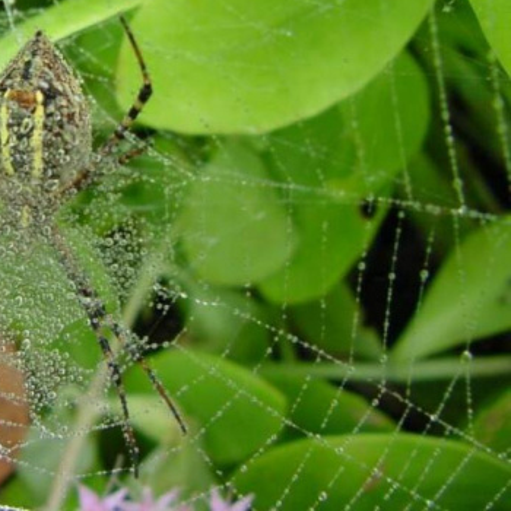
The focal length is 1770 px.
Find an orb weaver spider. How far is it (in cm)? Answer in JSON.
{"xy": [34, 184], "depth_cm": 21.0}
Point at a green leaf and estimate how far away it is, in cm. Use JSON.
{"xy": [278, 16], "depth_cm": 18.8}
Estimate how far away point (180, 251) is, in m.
0.22
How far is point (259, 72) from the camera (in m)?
0.19
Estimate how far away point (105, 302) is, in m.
0.21
